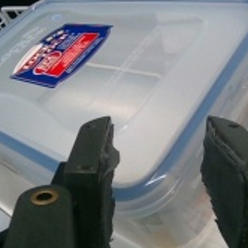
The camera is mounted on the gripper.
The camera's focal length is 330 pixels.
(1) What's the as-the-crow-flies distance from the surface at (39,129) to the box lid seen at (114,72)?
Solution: 4 cm
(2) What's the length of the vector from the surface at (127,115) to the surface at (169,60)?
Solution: 3 cm
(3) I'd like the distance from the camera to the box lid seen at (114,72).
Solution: 15 cm
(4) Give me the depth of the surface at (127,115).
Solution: 12 cm
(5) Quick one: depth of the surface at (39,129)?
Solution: 14 cm
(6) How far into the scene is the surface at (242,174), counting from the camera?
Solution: 7 cm
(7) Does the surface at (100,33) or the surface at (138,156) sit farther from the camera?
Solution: the surface at (100,33)
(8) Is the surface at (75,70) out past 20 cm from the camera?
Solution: nope
